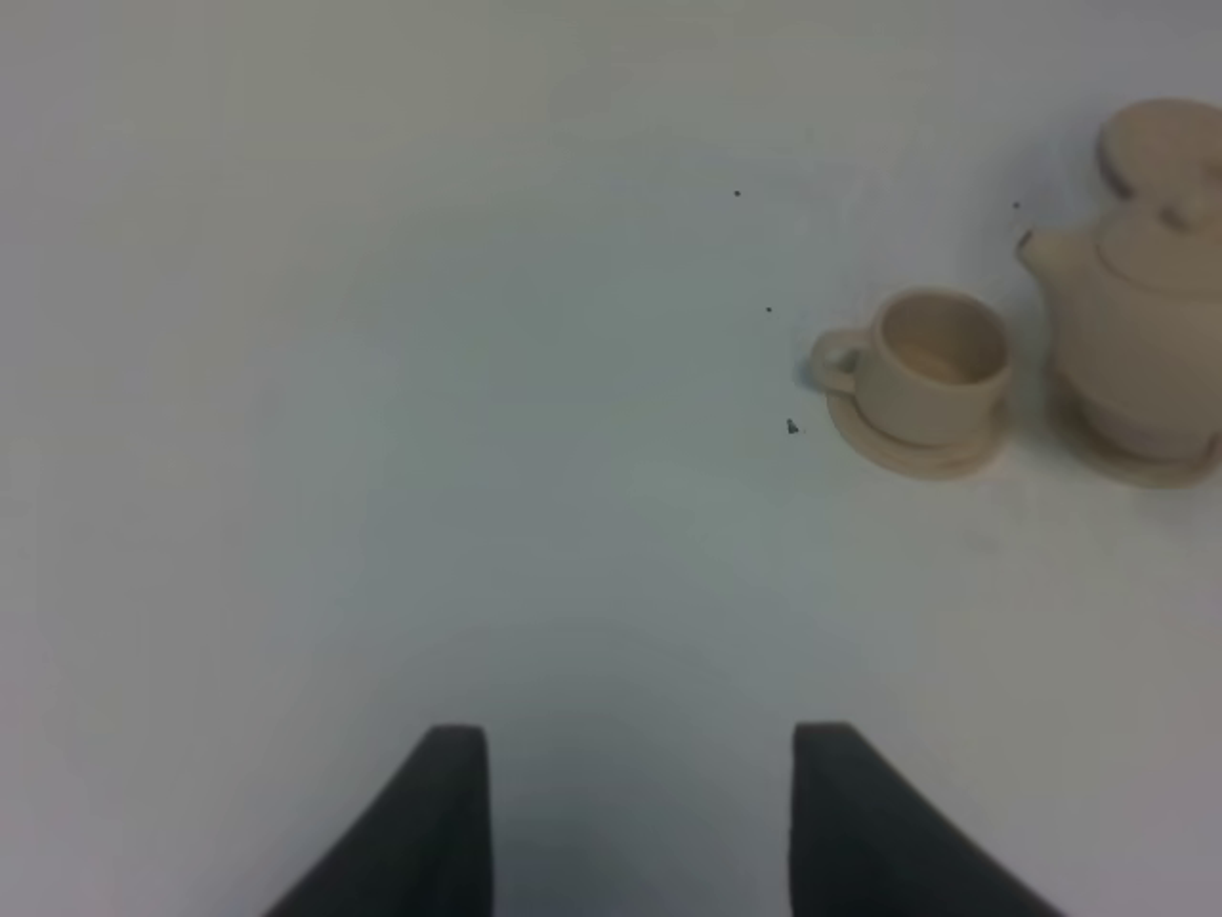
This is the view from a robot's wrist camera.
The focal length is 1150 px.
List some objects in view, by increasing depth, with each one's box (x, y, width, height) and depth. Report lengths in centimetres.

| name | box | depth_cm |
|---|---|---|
| beige teapot | [1018, 172, 204, 290] | 38.8 |
| round beige coaster | [827, 394, 183, 86] | 46.2 |
| beige cup | [811, 288, 201, 159] | 48.0 |
| round beige coaster | [1046, 380, 176, 109] | 48.0 |
| round beige coaster | [1098, 99, 124, 98] | 60.8 |

